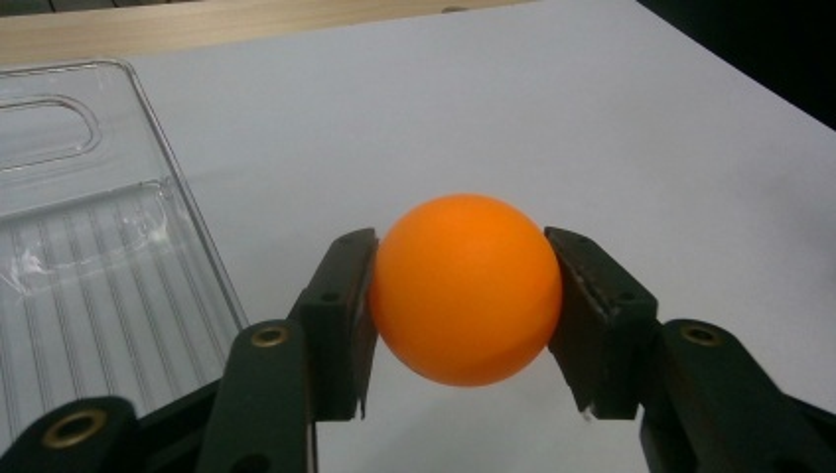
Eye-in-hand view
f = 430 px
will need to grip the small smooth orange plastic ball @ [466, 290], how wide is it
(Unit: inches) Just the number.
1.3
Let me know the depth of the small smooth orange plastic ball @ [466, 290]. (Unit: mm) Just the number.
70
